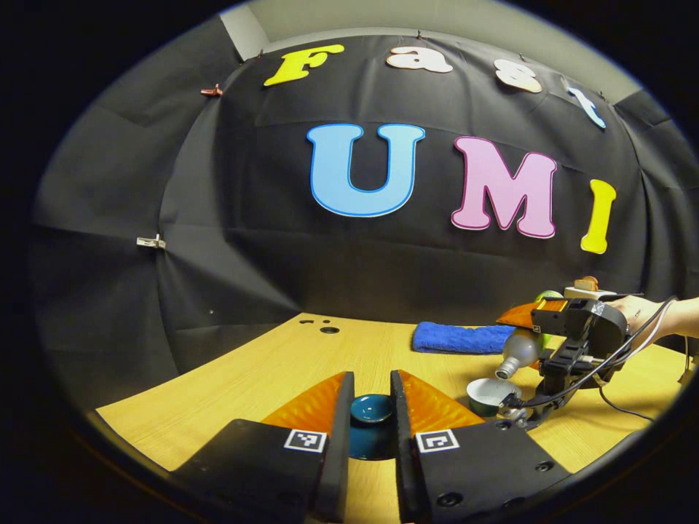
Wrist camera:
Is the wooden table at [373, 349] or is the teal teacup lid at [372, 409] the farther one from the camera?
I think the wooden table.

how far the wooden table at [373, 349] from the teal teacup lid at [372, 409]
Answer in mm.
I get 416 millimetres.

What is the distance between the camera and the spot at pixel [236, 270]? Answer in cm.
That's 65.6 centimetres.

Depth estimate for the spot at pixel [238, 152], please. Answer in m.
Somewhere near 0.599 metres.

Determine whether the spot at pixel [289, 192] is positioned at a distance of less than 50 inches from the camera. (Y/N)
Y

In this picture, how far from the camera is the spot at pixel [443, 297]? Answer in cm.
Roughly 63.4 centimetres from the viewpoint.

